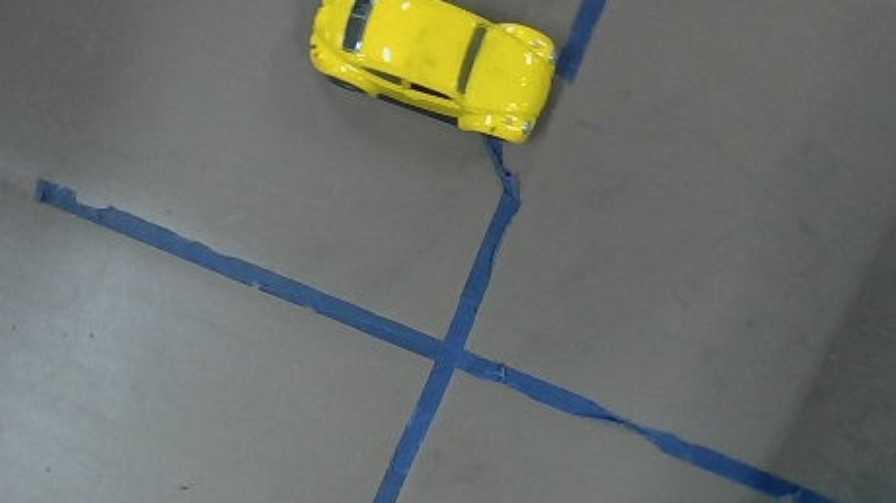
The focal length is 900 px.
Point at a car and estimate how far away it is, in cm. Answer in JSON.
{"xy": [396, 43], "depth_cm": 37.5}
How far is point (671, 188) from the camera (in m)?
0.413
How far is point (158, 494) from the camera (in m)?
0.447
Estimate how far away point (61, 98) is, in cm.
41.9
